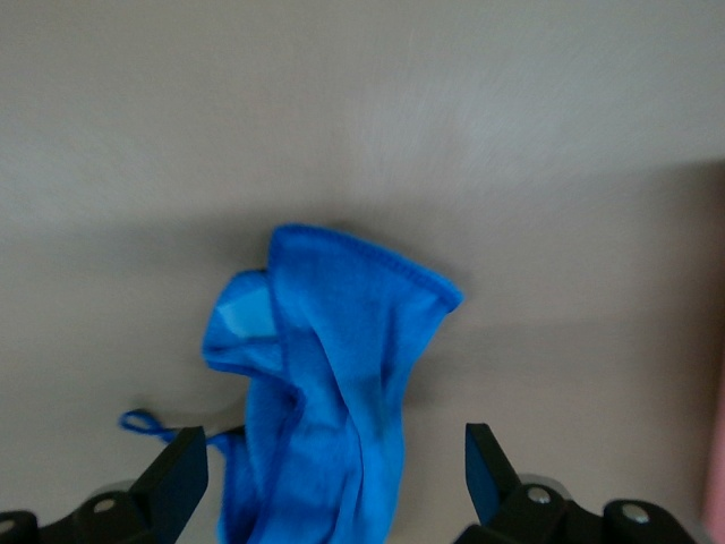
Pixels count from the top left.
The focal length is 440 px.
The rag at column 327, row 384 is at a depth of 20 cm.
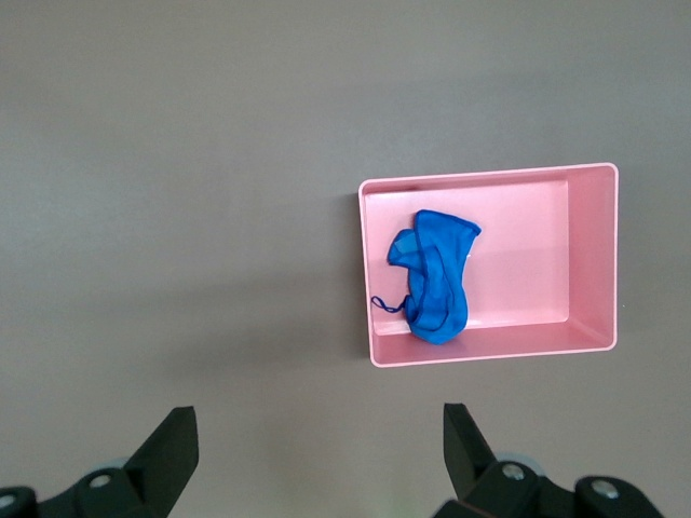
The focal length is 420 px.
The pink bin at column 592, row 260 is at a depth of 57 cm.
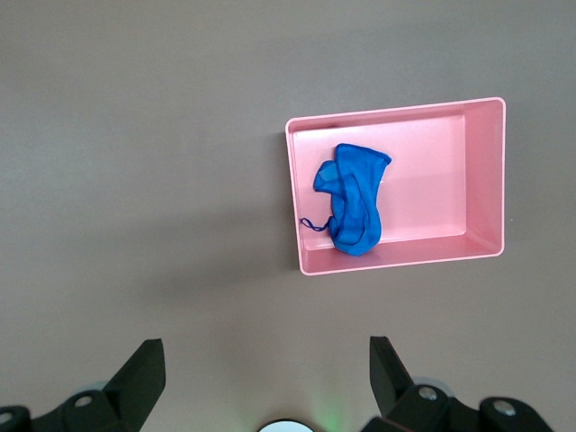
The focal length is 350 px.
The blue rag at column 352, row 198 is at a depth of 59 cm.
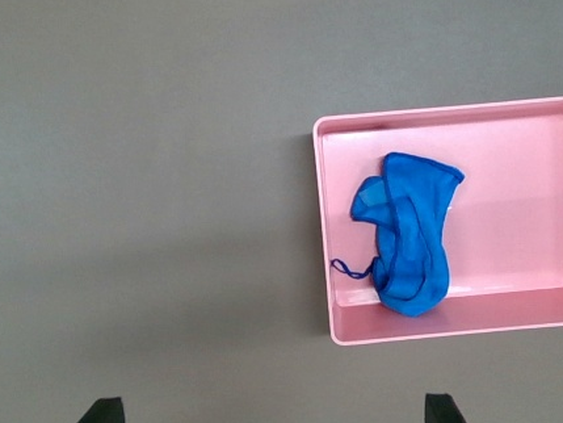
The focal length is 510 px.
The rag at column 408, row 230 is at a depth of 58 cm.
